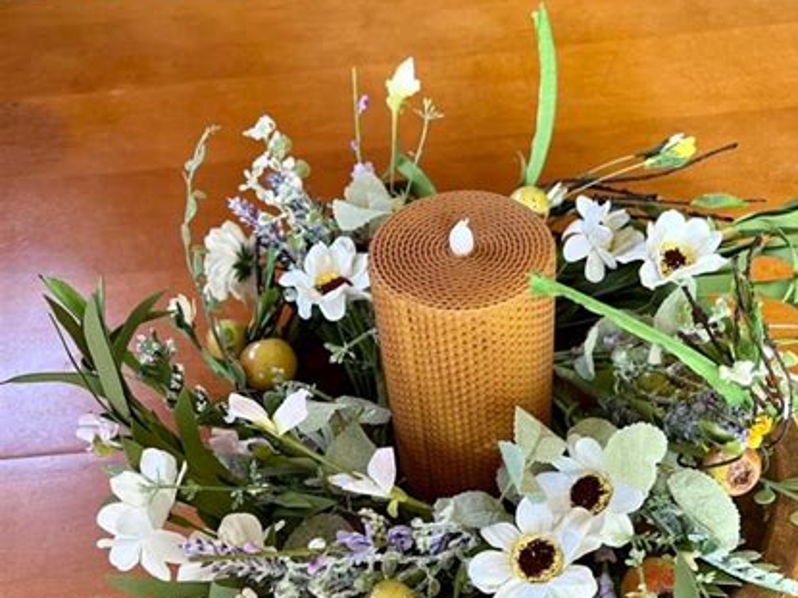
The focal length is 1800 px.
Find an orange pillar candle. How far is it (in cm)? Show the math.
Location: (462, 331)
Endpoints: (454, 493), (470, 193)
Size in pixels = √((470 - 454)² + (493 - 193)²) = 300 px
True size ≈ 13.4 cm
Distance = focal length · true size / size in pixels = 1800 · 13.4 / 300 = 80.4 cm
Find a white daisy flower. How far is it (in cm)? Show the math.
Location: (604, 481)
Endpoints: (556, 512), (666, 439)
Size in pixels = √((666 - 556)² + (512 - 439)²) = 132 px
True size ≈ 5.6 cm
Distance = focal length · true size / size in pixels = 1800 · 5.6 / 132 = 76.4 cm
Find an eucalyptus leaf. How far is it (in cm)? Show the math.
Location: (706, 506)
Endpoints: (677, 472), (737, 543)
Size in pixels = √((737 - 677)² + (543 - 472)²) = 93 px
True size ≈ 4.0 cm
Distance = focal length · true size / size in pixels = 1800 · 4.0 / 93 = 77.4 cm
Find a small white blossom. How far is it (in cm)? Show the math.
Location: (327, 279)
Endpoints: (297, 304), (364, 252)
Size in pixels = √((364 - 297)² + (304 - 252)²) = 85 px
True size ≈ 4.2 cm
Distance = focal length · true size / size in pixels = 1800 · 4.2 / 85 = 88.9 cm
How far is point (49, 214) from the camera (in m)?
1.258
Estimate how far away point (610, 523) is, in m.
0.763
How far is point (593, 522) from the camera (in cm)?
76.8
